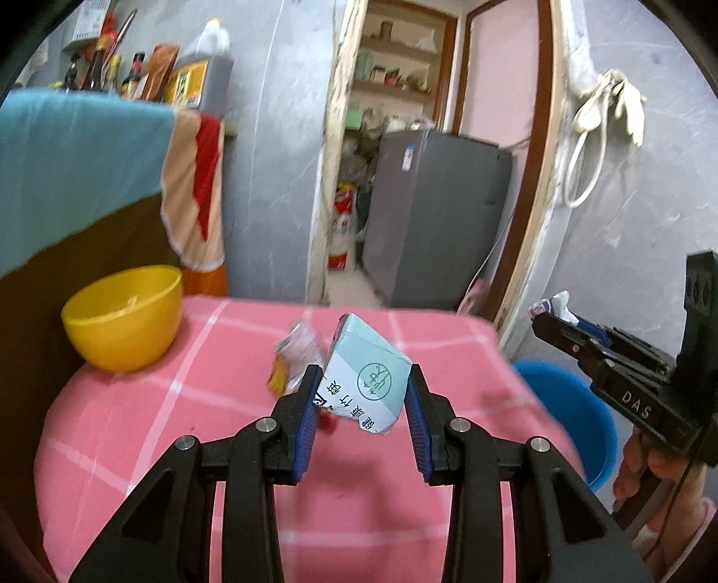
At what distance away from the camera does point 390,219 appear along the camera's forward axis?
1200mm

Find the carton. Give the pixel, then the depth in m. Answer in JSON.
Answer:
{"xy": [368, 375], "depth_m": 0.100}

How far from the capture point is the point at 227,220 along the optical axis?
23.02 inches

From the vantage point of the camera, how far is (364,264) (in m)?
1.549

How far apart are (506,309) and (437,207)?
483 mm

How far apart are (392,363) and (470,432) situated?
0.045 metres

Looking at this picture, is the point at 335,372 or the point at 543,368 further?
the point at 543,368

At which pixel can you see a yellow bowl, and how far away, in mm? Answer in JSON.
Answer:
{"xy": [124, 319], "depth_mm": 146}

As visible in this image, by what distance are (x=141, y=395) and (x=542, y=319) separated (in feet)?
0.992

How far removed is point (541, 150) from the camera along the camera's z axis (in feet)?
2.185

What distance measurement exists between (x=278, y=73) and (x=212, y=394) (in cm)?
63.2

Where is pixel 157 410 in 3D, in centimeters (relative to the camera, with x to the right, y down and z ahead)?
(-15.6, 8.4, 15.6)

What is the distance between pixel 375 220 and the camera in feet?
4.501

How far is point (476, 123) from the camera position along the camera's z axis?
126.2 centimetres

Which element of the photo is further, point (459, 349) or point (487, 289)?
point (487, 289)

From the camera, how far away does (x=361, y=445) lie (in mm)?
183

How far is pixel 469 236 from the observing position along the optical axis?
1.129m

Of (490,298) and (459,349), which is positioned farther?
(490,298)

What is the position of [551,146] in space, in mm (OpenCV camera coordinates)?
(619, -502, 626)
